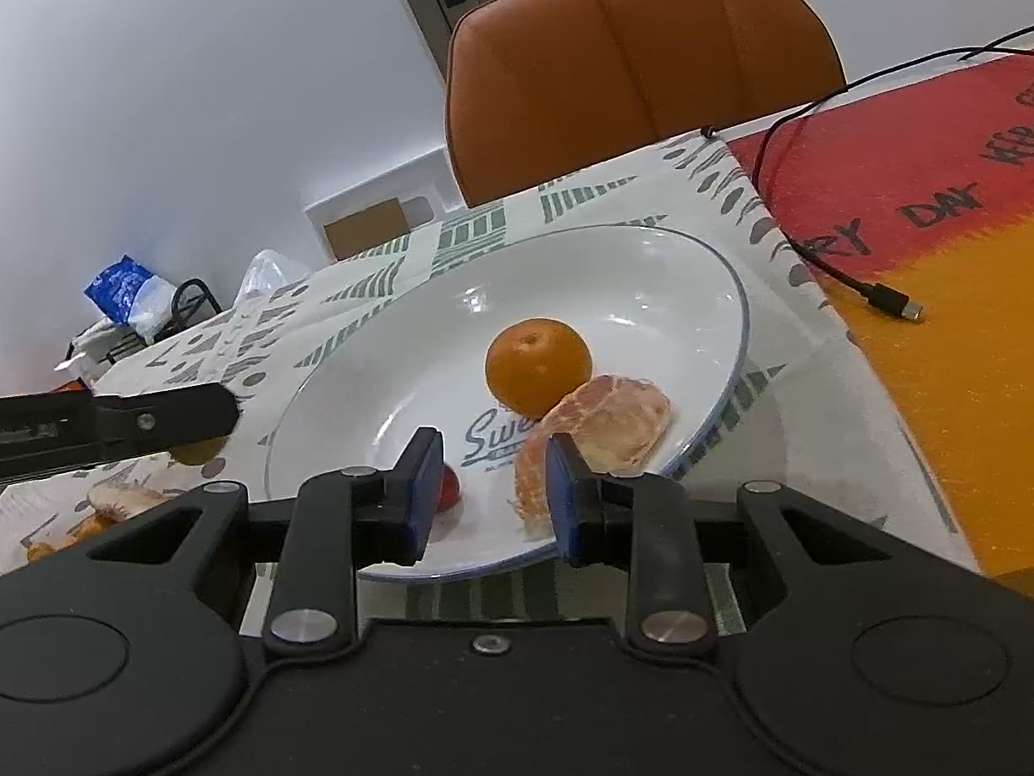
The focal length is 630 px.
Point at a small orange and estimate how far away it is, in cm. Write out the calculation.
Pixel: (536, 359)
Opposite edges: (494, 396), (574, 331)
Apparent span = sqrt((574 - 494)^2 + (396 - 331)^2) = 103 px
Real span: about 4.1 cm
Depth = focal length * real span / apparent span = 630 * 4.1 / 103 = 25.1 cm
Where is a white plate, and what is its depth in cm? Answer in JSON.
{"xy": [653, 301], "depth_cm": 26.9}
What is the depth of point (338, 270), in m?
0.54
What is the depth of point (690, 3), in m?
0.68
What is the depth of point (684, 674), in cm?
4.9
